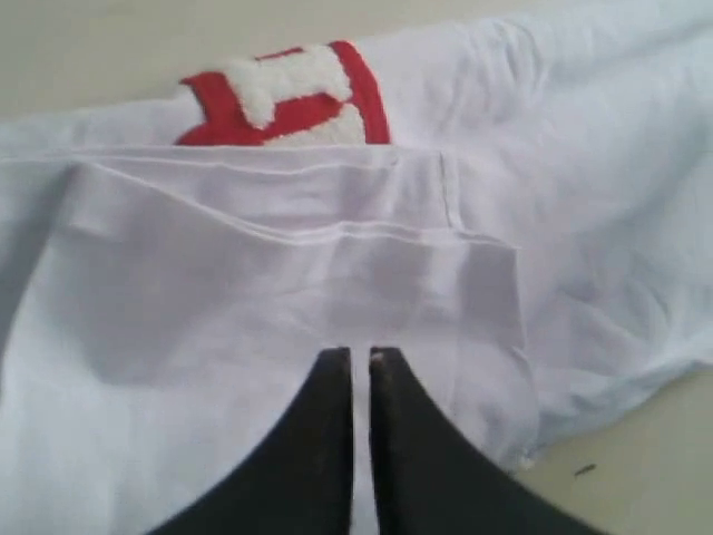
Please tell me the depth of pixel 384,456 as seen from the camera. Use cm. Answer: 7.6 centimetres.
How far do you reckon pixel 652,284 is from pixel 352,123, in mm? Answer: 201 millimetres.
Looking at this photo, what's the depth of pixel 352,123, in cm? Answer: 19.9 centimetres.
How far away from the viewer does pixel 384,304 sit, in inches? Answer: 8.6 inches.
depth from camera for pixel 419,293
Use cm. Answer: 22.3 centimetres.
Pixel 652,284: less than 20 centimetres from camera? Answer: No.
